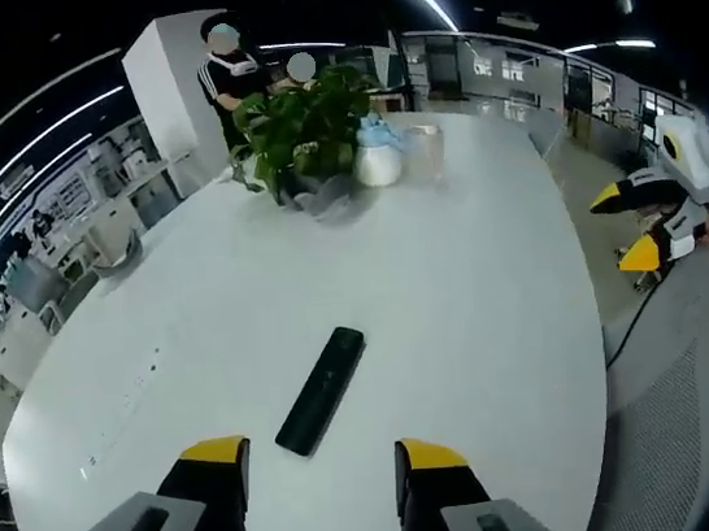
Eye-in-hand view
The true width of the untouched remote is 4.1 cm.
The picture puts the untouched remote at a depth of 27.3 cm.
